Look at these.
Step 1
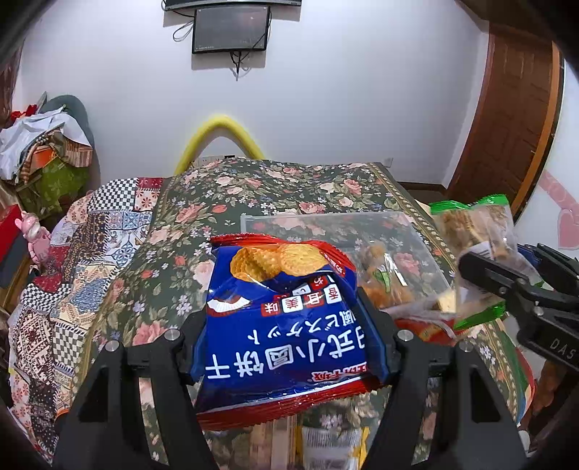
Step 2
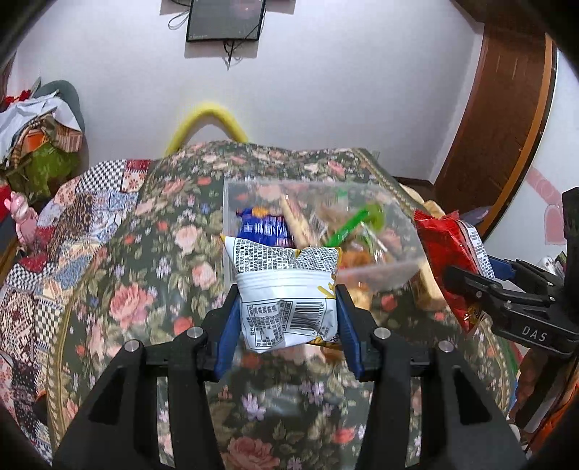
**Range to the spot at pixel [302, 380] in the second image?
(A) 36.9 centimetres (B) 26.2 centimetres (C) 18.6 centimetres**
C

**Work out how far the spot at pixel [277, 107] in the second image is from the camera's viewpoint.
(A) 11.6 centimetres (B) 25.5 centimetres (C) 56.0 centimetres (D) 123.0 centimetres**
D

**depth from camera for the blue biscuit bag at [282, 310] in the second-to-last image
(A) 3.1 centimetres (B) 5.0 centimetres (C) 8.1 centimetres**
C

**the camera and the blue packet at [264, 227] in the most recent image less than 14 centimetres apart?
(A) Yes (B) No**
B

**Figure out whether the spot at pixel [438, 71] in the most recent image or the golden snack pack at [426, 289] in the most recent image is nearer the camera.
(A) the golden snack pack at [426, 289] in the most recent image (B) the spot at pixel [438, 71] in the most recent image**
A

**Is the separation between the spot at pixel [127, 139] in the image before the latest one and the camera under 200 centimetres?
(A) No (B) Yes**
B

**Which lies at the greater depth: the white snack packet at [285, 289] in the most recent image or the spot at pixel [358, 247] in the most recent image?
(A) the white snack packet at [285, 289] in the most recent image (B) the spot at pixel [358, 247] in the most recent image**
B

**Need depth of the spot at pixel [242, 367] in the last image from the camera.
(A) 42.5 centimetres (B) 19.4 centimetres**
B

